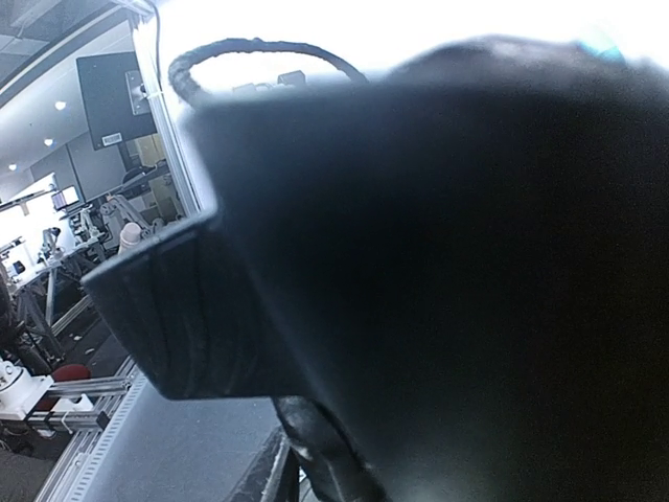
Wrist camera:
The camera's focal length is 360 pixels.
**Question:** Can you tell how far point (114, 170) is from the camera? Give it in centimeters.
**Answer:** 340.5 cm.

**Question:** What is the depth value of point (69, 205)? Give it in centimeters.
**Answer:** 333.0 cm.

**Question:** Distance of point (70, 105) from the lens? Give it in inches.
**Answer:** 118.5 in.

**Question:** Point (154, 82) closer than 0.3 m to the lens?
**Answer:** No.

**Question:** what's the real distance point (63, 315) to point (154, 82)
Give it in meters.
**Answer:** 3.735 m.

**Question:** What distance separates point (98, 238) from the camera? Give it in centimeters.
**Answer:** 335.4 cm.

